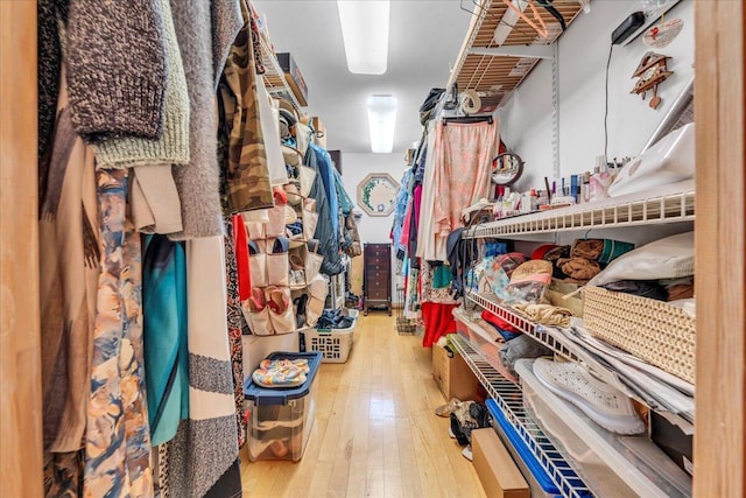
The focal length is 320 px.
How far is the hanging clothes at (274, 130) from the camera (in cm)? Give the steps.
Edges: (261, 76), (278, 186)
Physical size ~ 25.7 cm
Size in the image = sqrt((278 - 261)**2 + (186 - 76)**2) = 111 px
Depth = focal length * physical size / size in the image = 320 * 25.7 / 111 = 74.1 cm
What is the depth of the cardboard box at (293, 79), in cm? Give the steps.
Edges: (282, 52), (307, 106)
Physical size ~ 33.7 cm
Size in the image = sqrt((307 - 282)**2 + (106 - 52)**2) = 60 px
Depth = focal length * physical size / size in the image = 320 * 33.7 / 60 = 179.7 cm
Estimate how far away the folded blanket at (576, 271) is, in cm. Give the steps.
Edges: (557, 261), (600, 272)
Physical size ~ 13.0 cm
Size in the image = sqrt((600 - 557)**2 + (272 - 261)**2) = 44 px
Depth = focal length * physical size / size in the image = 320 * 13.0 / 44 = 94.5 cm
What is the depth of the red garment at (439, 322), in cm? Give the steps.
Edges: (430, 301), (430, 347)
Physical size ~ 29.9 cm
Size in the image = 347 - 301 = 46 px
Depth = focal length * physical size / size in the image = 320 * 29.9 / 46 = 208.0 cm
